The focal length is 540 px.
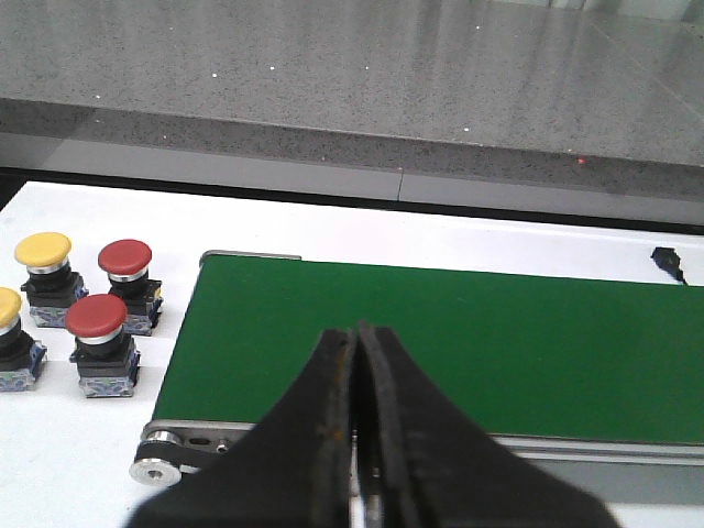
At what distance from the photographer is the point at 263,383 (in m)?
0.339

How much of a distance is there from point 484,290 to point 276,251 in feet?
0.723

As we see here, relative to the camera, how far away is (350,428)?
3.73 inches

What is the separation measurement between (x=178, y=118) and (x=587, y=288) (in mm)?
422

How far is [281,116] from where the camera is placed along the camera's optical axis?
57.4 cm

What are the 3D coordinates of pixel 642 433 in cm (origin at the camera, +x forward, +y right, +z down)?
(33.6, 17.9, 12.0)

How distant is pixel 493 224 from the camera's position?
0.622 meters

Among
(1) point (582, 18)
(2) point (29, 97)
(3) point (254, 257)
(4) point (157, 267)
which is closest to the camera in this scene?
(3) point (254, 257)

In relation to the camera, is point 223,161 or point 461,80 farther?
point 461,80

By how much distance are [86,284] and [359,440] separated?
1.443ft

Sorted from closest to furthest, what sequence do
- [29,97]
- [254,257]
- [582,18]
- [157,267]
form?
1. [254,257]
2. [157,267]
3. [29,97]
4. [582,18]

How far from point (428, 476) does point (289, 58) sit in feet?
2.321

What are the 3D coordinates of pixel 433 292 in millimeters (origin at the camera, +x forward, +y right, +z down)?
(420, 63, 41)

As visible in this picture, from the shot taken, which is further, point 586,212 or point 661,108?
point 661,108

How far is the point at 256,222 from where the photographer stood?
0.582 m

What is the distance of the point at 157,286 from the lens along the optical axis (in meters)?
0.440

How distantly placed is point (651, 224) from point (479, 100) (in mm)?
252

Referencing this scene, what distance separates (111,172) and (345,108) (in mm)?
271

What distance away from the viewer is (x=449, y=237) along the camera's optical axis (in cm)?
59.7

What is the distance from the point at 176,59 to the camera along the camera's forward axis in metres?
0.670

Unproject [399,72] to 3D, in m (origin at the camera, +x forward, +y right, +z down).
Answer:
(0.713, 0.062, -0.221)

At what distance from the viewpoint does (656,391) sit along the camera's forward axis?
0.363m

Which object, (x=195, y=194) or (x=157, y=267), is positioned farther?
(x=195, y=194)
